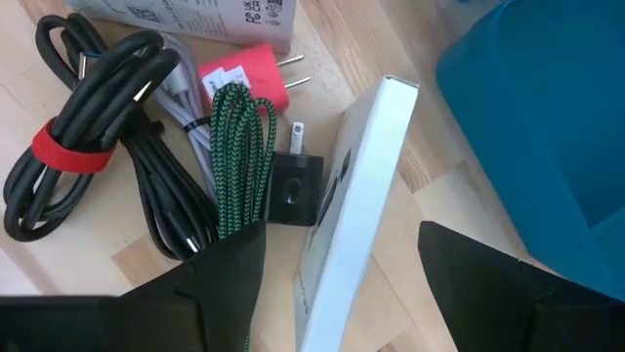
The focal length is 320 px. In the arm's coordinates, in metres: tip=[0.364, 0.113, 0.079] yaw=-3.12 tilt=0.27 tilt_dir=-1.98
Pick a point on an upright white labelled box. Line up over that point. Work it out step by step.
Upright white labelled box: pixel (355, 205)
Going straight down, the gripper lands at: (339, 225)
Offset right in the picture: about 0.006 m
Offset up in the picture: about 0.007 m
Picture right, in the arm's axes = (cos(yaw), sin(yaw)) = (cos(-3.12), sin(-3.12)) = (-1.000, -0.022)
Picture up, in the arm's axes = (-sin(yaw), cos(yaw)) = (0.022, -1.000)
Move = offset right * picture right + offset up * picture up = 0.006 * (-1.000, -0.022) + 0.007 * (0.022, -1.000) = (-0.006, -0.007) m
Goal = tip + move = (0.364, 0.113) + (-0.006, -0.007) = (0.358, 0.106) m
Distance to move = sqrt((-0.006)^2 + (-0.007)^2) = 0.009 m
Lined up already (within 0.02 m)? 0.009 < 0.02, so yes
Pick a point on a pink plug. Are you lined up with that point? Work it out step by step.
Pink plug: pixel (244, 80)
Going straight down, the gripper lands at: (339, 225)
Offset right in the picture: about -0.039 m
Offset up in the picture: about 0.061 m
Picture right, in the arm's axes = (cos(yaw), sin(yaw)) = (cos(-3.12), sin(-3.12)) = (-1.000, -0.022)
Picture up, in the arm's axes = (-sin(yaw), cos(yaw)) = (0.022, -1.000)
Move = offset right * picture right + offset up * picture up = -0.039 * (-1.000, -0.022) + 0.061 * (0.022, -1.000) = (0.040, -0.060) m
Goal = tip + move = (0.364, 0.113) + (0.040, -0.060) = (0.404, 0.053) m
Distance to move = sqrt(0.040^2 + (-0.060)^2) = 0.072 m
Lined up (within 0.02 m)? 0.072 >= 0.02, so no
